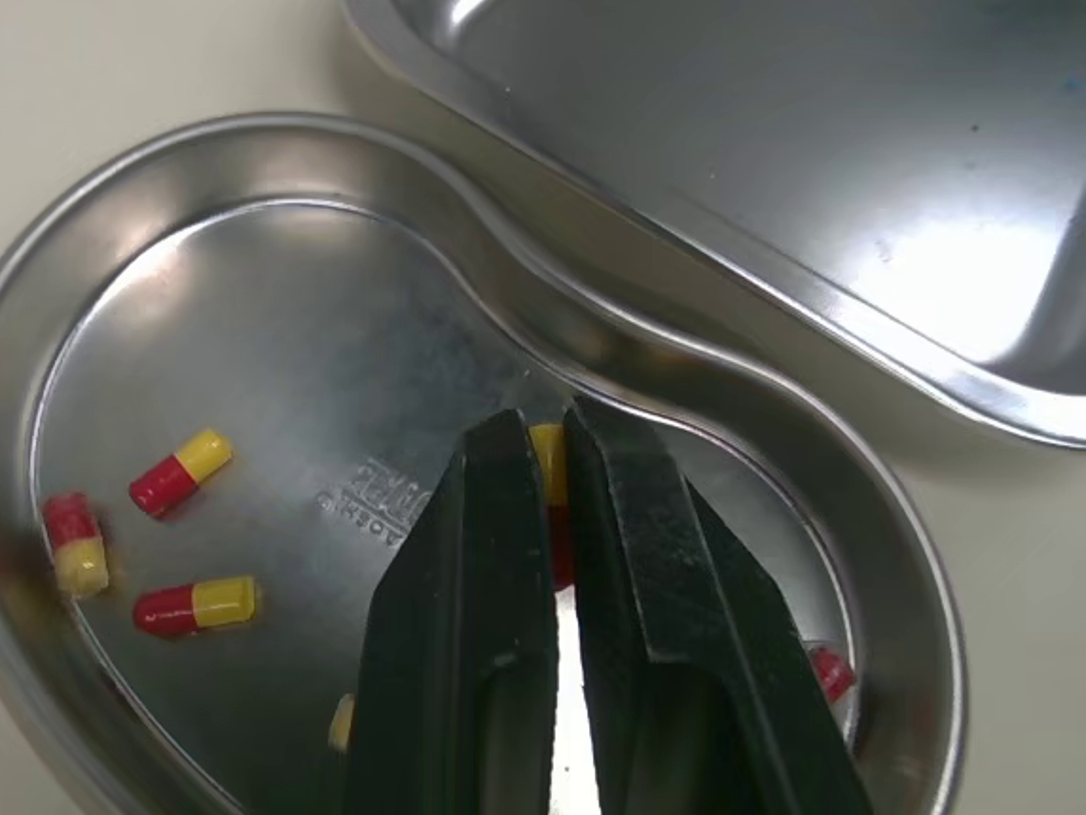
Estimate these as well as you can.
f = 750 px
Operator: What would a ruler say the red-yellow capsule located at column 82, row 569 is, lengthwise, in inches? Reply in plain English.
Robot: I'd say 0.7 in.
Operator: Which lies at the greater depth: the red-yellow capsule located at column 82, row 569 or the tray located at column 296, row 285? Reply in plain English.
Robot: The tray is farther.
